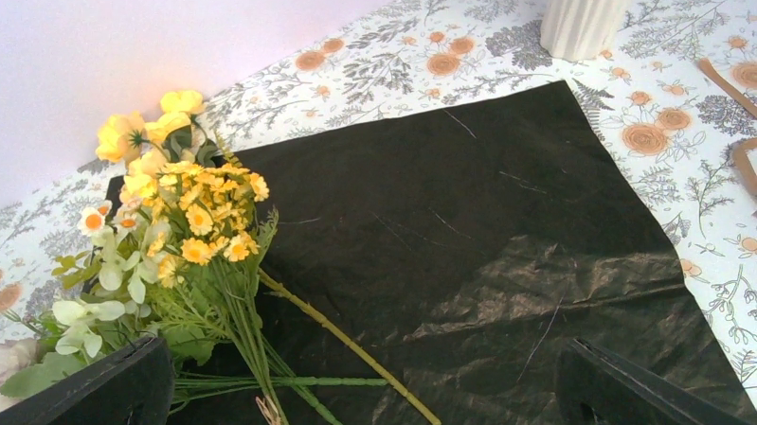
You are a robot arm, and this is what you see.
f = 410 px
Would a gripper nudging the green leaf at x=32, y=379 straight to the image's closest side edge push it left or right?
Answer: Left.
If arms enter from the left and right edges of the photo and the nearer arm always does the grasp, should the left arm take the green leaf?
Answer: Yes.
